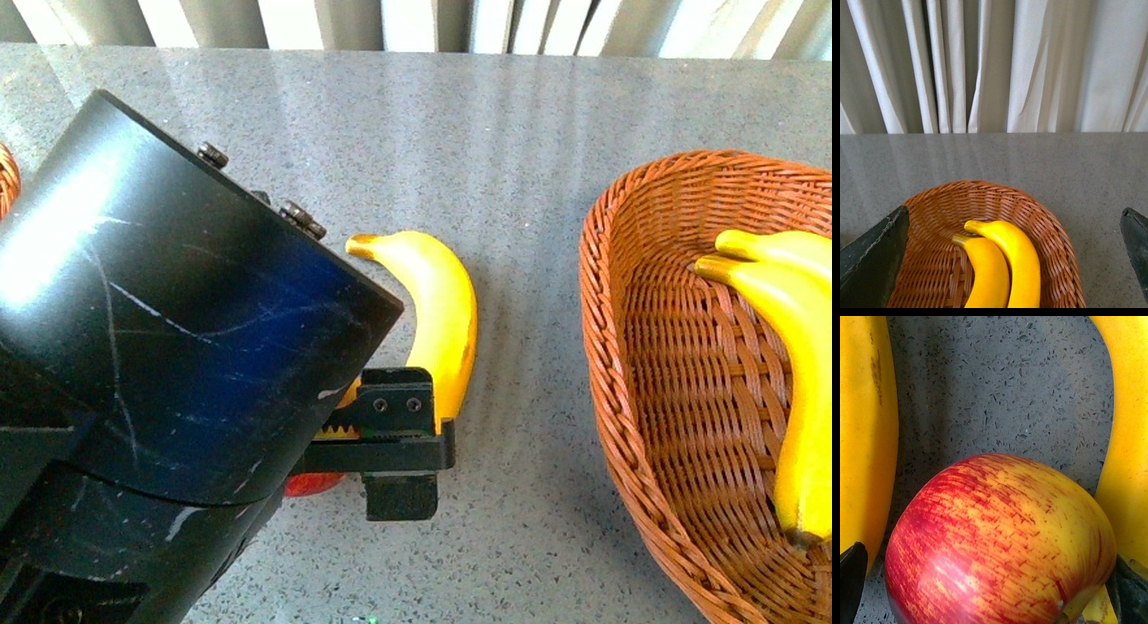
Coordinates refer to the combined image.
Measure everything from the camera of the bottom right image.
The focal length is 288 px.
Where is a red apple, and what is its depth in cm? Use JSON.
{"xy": [998, 554], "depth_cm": 6.9}
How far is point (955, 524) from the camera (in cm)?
7.5
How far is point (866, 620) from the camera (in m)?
0.131
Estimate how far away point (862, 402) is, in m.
0.104
